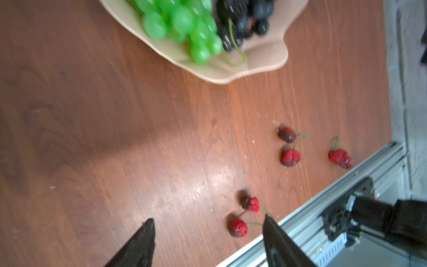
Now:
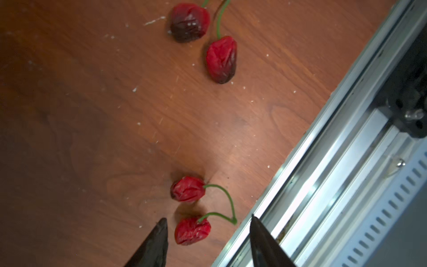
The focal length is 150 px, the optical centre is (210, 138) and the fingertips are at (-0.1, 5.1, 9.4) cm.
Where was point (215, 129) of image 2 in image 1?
[269, 182]
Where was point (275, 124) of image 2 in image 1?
[289, 197]
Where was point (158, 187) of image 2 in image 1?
[232, 193]
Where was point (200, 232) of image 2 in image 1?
[244, 231]
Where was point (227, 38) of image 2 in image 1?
[298, 153]
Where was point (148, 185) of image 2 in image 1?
[229, 189]
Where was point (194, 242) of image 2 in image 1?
[237, 237]
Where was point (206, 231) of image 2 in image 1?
[246, 232]
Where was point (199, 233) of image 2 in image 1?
[244, 231]
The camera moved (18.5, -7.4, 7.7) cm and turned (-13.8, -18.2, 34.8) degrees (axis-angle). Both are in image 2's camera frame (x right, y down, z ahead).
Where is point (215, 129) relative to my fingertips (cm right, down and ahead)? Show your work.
In image 1: (269, 182)
Lens distortion: small
Corrected for the turn = (269, 182) rotated by (13.8, 18.2, -34.8) degrees = (338, 86)
Shift in x = 338 - 215 = 123 px
Pixels from centre = 338 - 210 = 128 px
Depth = (focal length * move right - pixels from centre * move ahead) / shift = (150 * 18.5 - 128 * 7.7) / 123 = (2775 - 985.6) / 123 = 1789.4 / 123 = 14.5 cm
Right of the camera = (x - centre x) * depth / focal length = (215 - 210) * 14.5 / 150 = 0.5 cm
Down from the camera = (y - centre y) * depth / focal length = (129 - 138) * 14.5 / 150 = -0.9 cm
From the fingertips = (right, down, depth) - fingertips = (0.5, -0.9, 14.5) - (-0.1, 5.1, 9.4) = (0.6, -6.0, 5.1) cm
Would the fingertips close on that exact spot? no
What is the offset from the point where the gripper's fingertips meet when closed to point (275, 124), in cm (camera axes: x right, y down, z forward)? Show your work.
In image 1: (289, 197)
Lens distortion: small
Corrected for the turn = (289, 197) rotated by (13.8, 18.2, -34.8) degrees = (375, 86)
Shift in x = 375 - 275 = 100 px
Pixels from centre = 375 - 210 = 165 px
Depth = (focal length * move right - pixels from centre * move ahead) / shift = (150 * 18.5 - 165 * 7.7) / 100 = (2775 - 1270.5) / 100 = 1504.5 / 100 = 15.0 cm
Right of the camera = (x - centre x) * depth / focal length = (275 - 210) * 15.0 / 150 = 6.5 cm
Down from the camera = (y - centre y) * depth / focal length = (124 - 138) * 15.0 / 150 = -1.4 cm
From the fingertips = (right, down, depth) - fingertips = (6.5, -1.4, 15.0) - (-0.1, 5.1, 9.4) = (6.6, -6.5, 5.6) cm
Would the fingertips close on that exact spot? no
